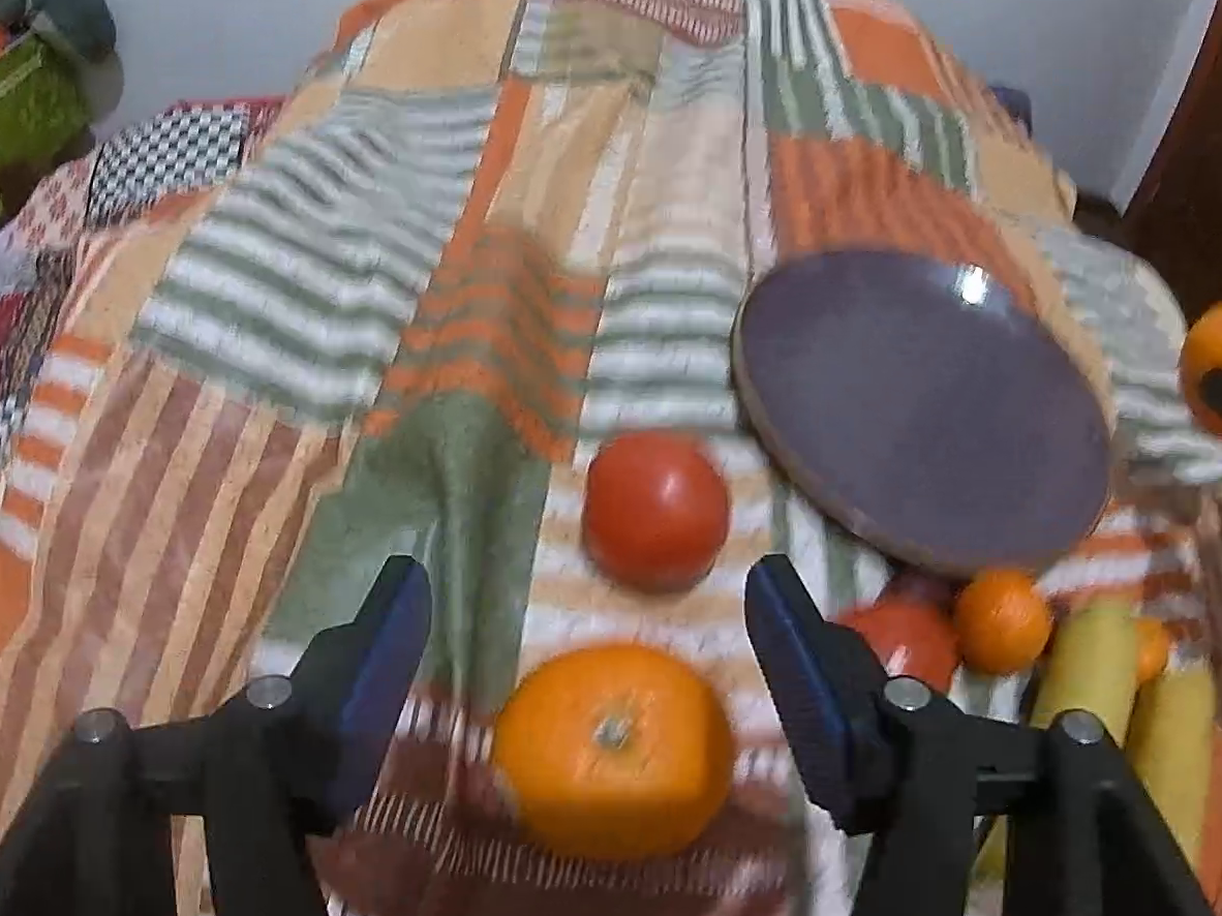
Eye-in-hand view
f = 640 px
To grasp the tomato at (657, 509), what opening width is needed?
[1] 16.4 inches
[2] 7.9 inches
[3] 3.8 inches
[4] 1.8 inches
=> [4]
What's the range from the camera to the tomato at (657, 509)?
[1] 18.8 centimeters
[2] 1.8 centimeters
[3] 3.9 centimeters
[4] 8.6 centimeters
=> [1]
